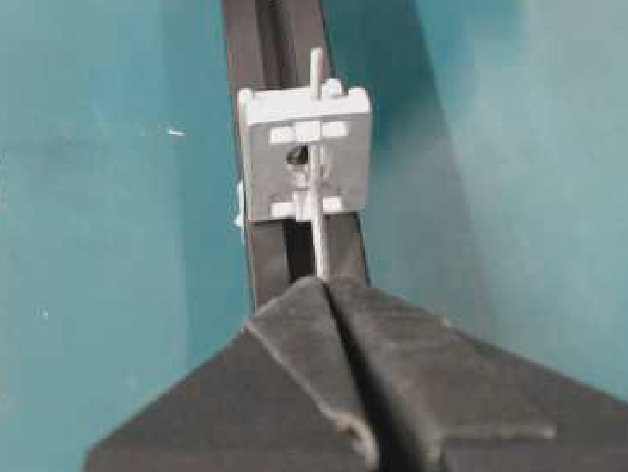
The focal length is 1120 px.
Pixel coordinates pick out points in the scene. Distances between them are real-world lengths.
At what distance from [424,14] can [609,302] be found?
0.087 metres

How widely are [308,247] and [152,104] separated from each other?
80 mm

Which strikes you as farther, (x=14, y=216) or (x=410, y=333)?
(x=14, y=216)

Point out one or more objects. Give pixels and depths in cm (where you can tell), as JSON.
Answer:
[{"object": "wire", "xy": [317, 235]}, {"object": "fitting", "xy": [308, 155], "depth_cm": 18.1}]

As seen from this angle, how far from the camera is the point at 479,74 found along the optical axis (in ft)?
0.856

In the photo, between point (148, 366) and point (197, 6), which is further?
point (197, 6)

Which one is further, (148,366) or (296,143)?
(148,366)

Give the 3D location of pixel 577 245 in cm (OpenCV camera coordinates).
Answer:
(5.4, 0.2, 23.4)

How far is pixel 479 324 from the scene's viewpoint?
223mm

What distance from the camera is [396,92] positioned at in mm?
258

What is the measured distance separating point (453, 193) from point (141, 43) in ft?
0.275

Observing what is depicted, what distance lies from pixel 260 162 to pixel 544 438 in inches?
3.82

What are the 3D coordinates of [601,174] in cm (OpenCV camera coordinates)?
(6.1, -1.3, 24.4)

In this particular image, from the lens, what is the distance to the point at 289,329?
124mm

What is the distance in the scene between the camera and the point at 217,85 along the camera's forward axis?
0.260 m

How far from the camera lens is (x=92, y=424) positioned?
0.210m

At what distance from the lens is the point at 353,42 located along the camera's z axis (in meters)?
0.267

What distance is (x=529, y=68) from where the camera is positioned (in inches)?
10.32
